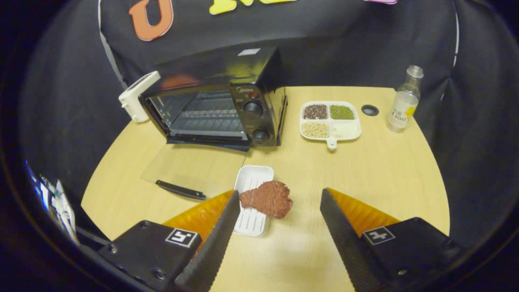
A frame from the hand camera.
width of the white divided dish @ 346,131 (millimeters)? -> 152mm
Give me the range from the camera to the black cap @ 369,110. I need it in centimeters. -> 44.3cm
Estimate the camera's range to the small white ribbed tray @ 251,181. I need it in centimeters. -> 31.4cm
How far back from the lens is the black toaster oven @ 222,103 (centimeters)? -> 48.9cm
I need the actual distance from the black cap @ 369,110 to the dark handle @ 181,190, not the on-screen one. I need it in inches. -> 20.3in
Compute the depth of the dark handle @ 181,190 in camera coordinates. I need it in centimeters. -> 27.8cm
